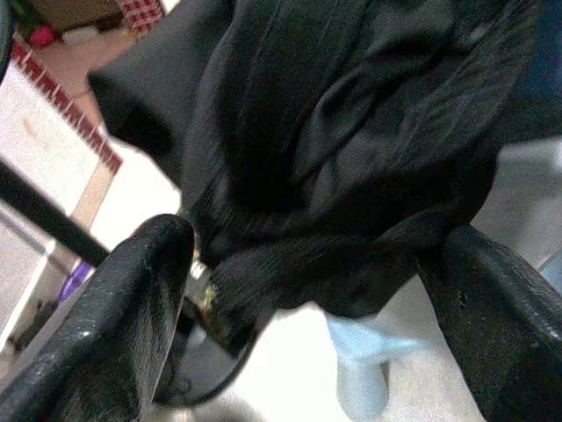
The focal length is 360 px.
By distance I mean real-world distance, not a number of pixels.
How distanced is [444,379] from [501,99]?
643mm

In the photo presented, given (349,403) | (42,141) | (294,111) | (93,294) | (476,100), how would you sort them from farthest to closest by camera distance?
(42,141), (349,403), (294,111), (476,100), (93,294)

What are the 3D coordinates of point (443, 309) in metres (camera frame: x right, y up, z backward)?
(0.039, -0.024, -0.086)

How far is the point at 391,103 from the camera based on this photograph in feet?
0.350

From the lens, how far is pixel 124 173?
3.691 feet

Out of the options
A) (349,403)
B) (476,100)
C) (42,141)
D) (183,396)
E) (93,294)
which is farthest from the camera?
(42,141)

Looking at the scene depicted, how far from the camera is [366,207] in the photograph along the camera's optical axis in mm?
89

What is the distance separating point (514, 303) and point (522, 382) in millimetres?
13

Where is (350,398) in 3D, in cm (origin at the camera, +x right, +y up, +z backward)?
(10.0, -28.3, -53.8)

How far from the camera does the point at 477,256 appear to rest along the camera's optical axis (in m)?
0.074

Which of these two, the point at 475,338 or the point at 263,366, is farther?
the point at 263,366

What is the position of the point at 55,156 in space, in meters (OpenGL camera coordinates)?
(-0.614, 0.150, -0.937)

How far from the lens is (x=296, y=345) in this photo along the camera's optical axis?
2.291 ft

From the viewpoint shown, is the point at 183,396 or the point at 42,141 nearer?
the point at 183,396

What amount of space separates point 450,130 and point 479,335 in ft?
0.150

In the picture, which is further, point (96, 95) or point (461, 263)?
point (96, 95)

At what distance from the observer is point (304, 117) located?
0.107m

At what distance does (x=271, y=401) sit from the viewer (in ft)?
2.140

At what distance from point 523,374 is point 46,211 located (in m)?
0.534

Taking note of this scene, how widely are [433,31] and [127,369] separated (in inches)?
4.78

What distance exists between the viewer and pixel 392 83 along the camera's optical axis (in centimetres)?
10.9

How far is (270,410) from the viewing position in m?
0.644
